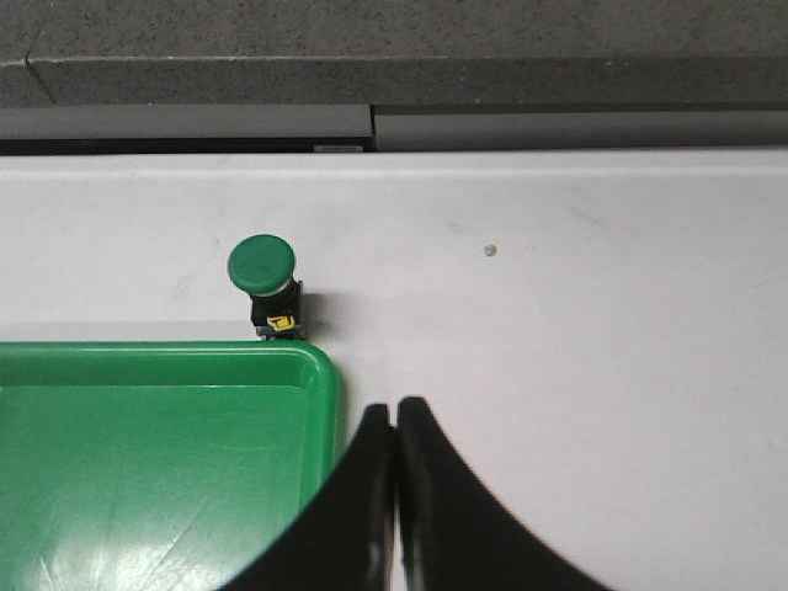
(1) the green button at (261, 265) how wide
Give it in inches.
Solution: roughly 1.5 inches
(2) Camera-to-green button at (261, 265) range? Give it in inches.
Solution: roughly 13.5 inches
